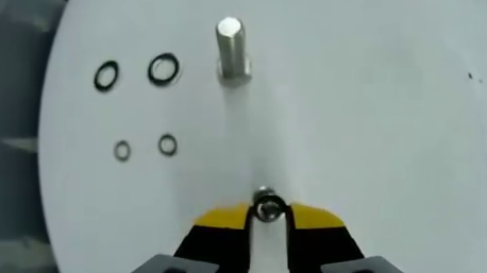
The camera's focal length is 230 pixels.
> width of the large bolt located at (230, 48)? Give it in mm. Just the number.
19
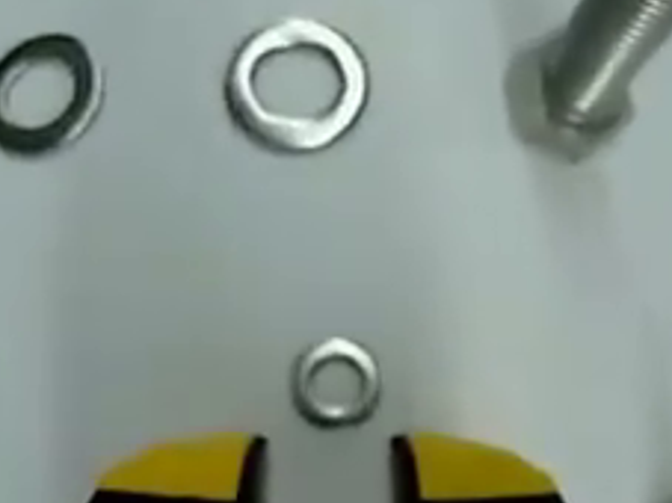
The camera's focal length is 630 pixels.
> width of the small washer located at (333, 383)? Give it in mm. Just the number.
19
